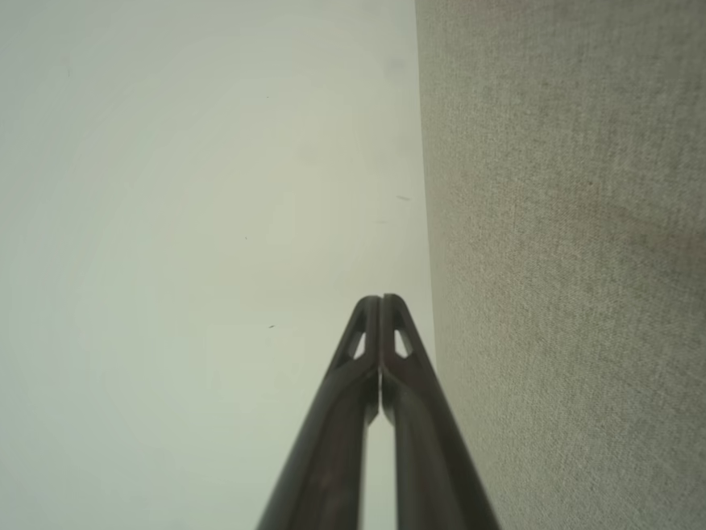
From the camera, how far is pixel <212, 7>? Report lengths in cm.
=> Looks like 39 cm.
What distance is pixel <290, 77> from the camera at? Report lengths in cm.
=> Estimated at 41 cm.
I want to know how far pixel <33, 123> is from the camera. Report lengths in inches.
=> 16 in or so.
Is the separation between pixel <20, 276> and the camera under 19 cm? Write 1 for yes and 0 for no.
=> 0
